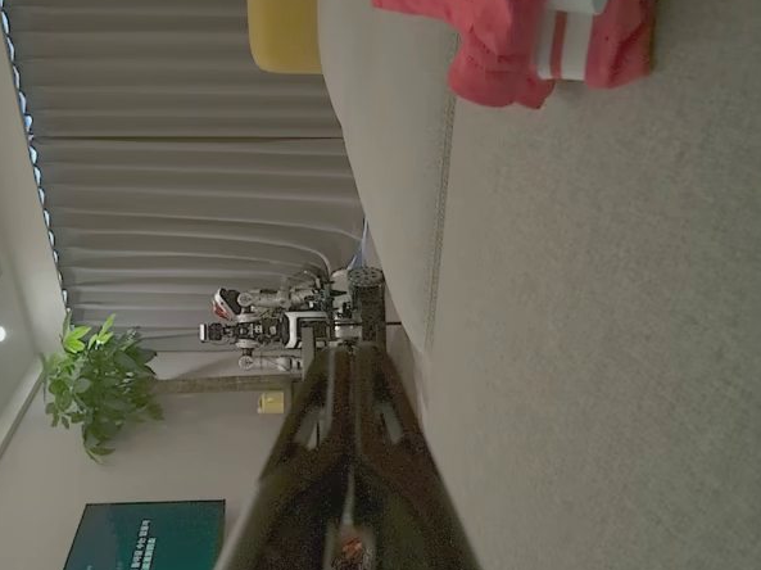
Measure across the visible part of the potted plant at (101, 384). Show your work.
True size ≈ 71.6 cm
Endpoints: (95, 332), (109, 451)
Size in pixels = √((109 - 95)² + (451 - 332)²) = 120 px
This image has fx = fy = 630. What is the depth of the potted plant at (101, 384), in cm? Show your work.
Depth = focal length × true size / size in pixels = 630 × 71.6 / 120 = 375.9 cm
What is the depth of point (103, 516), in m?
3.225
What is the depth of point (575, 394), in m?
0.253
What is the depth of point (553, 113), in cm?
25.7
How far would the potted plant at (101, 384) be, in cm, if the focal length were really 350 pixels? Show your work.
Depth = focal length × true size / size in pixels = 350 × 71.6 / 120 = 208.8 cm
